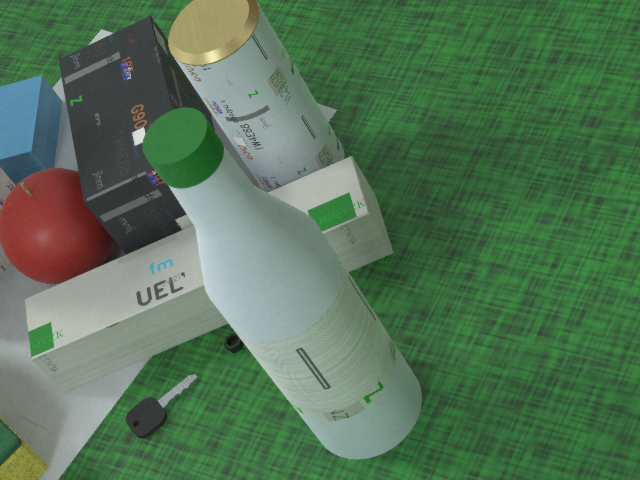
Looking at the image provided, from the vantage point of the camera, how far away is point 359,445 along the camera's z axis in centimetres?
84.0

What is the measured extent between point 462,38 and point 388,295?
0.599ft

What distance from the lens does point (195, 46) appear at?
0.876m

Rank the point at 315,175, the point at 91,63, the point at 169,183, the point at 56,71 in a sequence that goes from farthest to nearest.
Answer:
the point at 56,71 > the point at 91,63 > the point at 315,175 > the point at 169,183

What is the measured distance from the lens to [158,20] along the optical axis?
111.5 centimetres

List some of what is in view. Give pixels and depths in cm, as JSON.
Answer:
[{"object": "can", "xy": [253, 90], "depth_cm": 89.0}]

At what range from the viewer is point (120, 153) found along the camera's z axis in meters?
0.931

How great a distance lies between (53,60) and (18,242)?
21.1cm

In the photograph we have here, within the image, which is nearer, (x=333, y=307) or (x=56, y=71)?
(x=333, y=307)

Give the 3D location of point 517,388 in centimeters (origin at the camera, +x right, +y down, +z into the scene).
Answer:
(9.9, 7.5, 84.1)

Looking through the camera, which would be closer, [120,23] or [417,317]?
[417,317]

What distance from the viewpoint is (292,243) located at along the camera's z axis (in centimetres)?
74.2

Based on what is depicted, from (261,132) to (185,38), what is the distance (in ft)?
0.226

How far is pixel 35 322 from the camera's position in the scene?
0.939 meters

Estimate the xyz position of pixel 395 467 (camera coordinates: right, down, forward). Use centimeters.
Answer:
(3.8, 11.4, 84.1)

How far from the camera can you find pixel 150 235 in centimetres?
95.1

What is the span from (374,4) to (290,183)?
0.566 ft

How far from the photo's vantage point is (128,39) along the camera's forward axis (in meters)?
0.986
